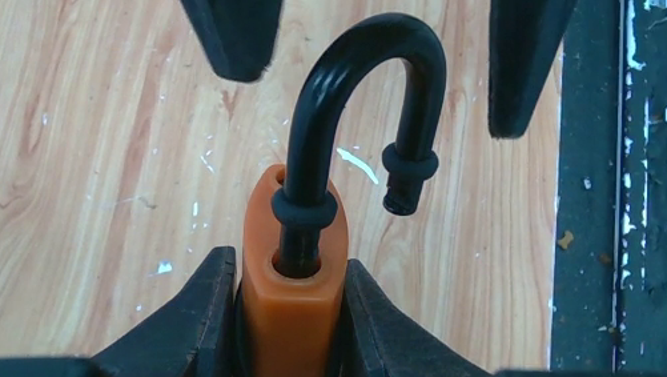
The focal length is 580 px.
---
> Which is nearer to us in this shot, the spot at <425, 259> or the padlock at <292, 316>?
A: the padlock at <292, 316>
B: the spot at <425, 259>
A: the padlock at <292, 316>
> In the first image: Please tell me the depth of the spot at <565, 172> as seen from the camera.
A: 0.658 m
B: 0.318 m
B: 0.318 m
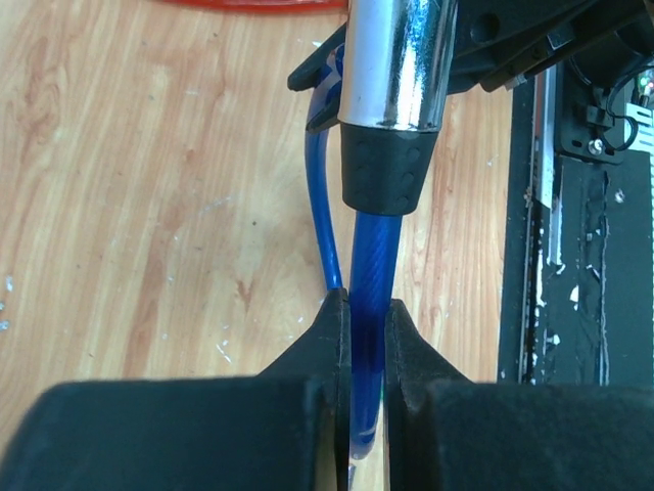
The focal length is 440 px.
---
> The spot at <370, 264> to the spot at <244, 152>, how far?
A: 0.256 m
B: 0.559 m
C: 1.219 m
A: 0.256 m
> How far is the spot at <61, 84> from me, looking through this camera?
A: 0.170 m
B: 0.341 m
B: 0.341 m
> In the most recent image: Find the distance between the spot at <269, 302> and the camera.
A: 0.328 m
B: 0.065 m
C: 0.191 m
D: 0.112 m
A: 0.328 m
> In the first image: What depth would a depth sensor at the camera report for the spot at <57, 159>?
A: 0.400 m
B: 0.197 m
A: 0.400 m
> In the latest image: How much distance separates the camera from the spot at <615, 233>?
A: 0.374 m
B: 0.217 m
A: 0.374 m
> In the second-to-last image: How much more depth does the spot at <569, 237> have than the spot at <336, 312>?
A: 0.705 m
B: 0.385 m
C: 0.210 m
C: 0.210 m
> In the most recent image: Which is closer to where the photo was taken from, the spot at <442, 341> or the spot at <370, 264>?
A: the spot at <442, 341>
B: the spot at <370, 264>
B: the spot at <370, 264>
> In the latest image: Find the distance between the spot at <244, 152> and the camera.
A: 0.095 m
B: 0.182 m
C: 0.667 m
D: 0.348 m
D: 0.348 m
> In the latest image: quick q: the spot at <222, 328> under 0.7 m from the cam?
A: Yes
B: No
A: Yes
